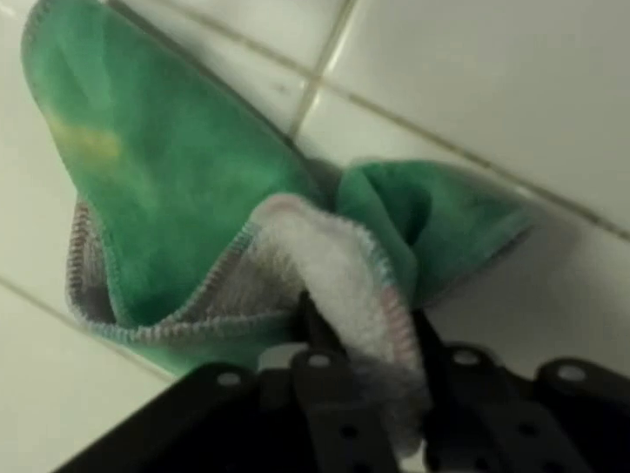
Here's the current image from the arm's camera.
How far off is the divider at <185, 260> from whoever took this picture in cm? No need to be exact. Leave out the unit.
no divider in this image

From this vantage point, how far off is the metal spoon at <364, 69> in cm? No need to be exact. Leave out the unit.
not in frame

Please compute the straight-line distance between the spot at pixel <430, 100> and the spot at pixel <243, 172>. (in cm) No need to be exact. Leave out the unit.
5

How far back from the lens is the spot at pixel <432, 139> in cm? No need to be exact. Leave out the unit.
16

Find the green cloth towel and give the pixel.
<198, 184>

